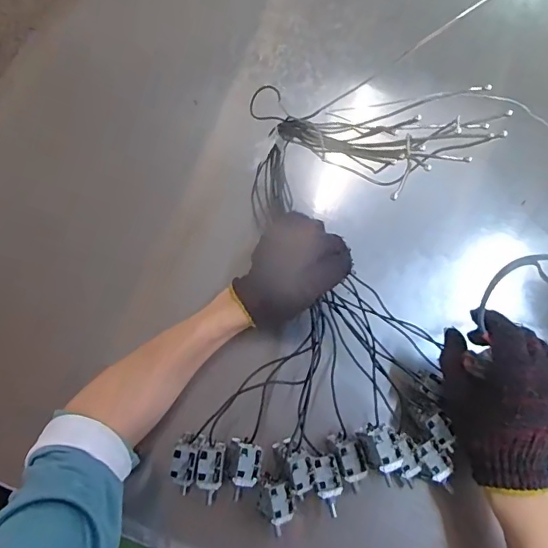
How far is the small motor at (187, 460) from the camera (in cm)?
45.8
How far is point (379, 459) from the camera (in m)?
0.423
